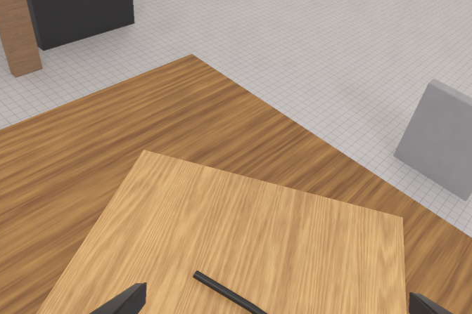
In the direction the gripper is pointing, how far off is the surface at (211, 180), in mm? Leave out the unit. 291
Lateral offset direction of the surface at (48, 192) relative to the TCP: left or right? left
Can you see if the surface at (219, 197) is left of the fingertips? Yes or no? Yes
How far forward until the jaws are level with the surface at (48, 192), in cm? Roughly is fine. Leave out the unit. 25
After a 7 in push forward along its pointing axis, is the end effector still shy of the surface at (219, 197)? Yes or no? Yes
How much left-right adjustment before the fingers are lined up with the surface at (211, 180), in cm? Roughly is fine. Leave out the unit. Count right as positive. -6
